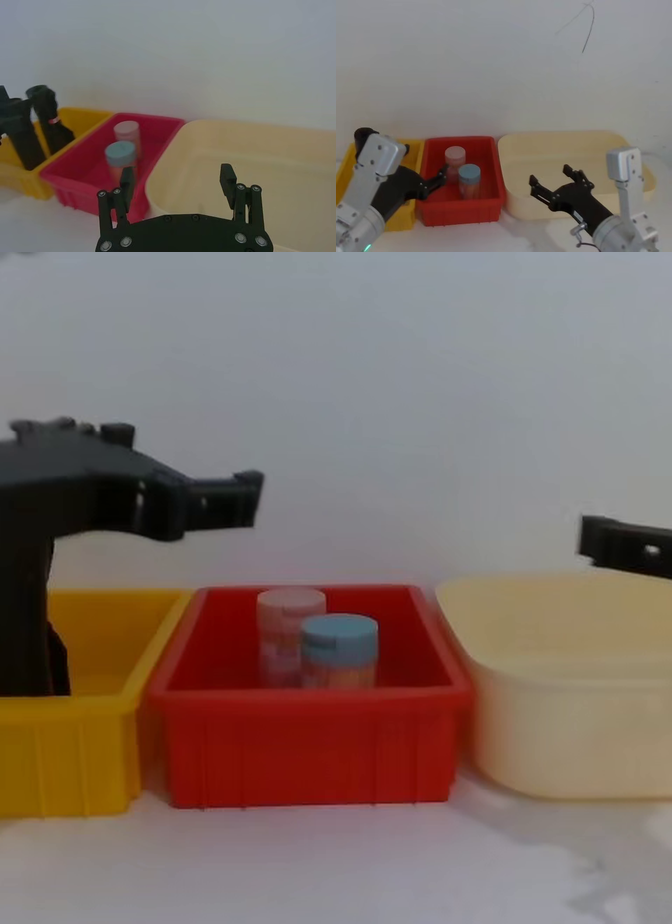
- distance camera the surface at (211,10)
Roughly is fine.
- Somewhere near 35 centimetres.
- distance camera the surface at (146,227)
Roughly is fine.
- Somewhere near 11 centimetres.
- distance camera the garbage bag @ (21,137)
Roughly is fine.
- Somewhere near 37 centimetres.
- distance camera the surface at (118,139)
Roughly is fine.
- Somewhere near 42 centimetres.
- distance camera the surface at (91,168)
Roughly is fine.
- Somewhere near 43 centimetres.
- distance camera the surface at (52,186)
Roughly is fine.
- Somewhere near 33 centimetres.
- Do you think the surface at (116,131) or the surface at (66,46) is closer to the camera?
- The surface at (116,131), I think.
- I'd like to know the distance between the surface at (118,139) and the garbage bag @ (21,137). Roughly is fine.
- Close to 17 centimetres.
